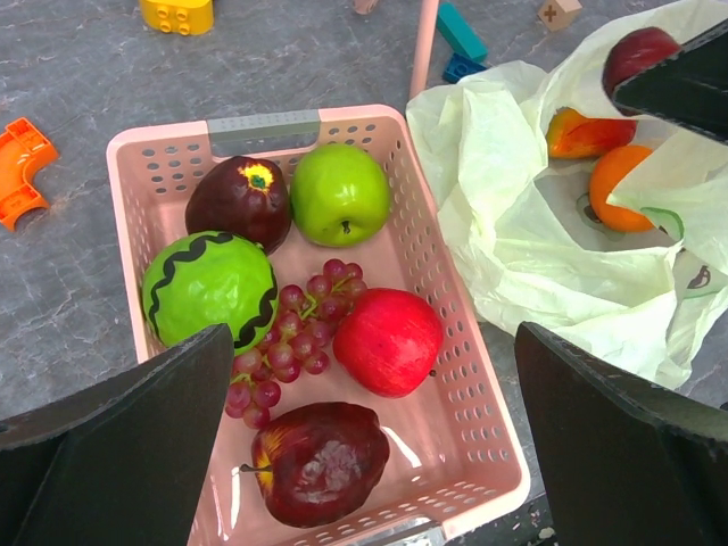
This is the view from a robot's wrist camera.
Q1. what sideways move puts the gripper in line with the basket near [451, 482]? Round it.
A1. Right 5 cm.

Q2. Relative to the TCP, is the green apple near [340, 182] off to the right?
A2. Nope.

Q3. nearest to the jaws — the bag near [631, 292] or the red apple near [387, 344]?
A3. The red apple.

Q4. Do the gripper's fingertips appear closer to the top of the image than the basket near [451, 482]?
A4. Yep.

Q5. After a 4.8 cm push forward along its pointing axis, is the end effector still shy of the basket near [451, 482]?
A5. Nope.

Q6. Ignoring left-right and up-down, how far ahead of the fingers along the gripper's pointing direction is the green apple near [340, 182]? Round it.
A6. 19 cm.

